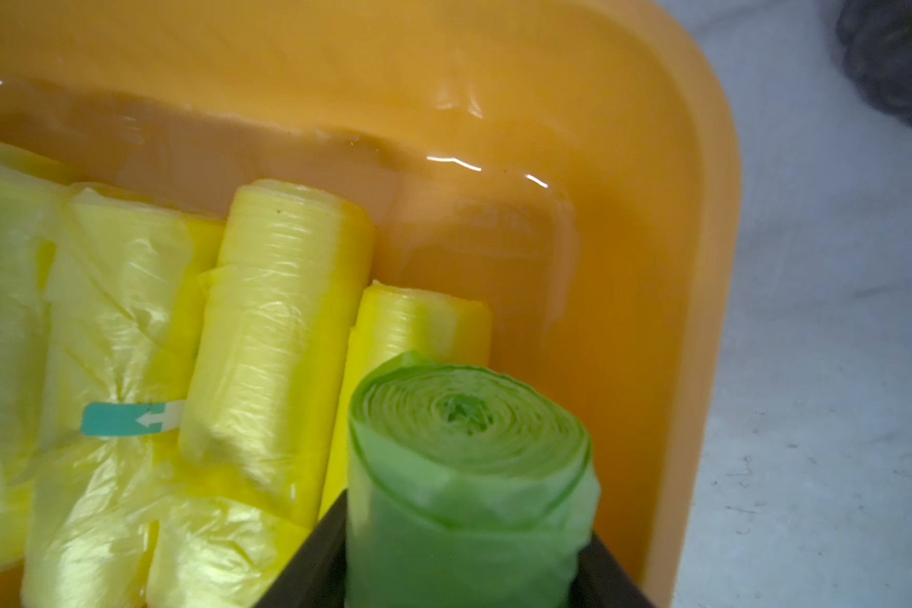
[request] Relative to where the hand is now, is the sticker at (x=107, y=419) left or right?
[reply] left
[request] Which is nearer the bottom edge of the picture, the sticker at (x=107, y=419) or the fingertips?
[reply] the fingertips
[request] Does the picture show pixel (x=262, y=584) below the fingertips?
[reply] yep
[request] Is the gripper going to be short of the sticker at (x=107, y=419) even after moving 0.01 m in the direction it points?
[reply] yep
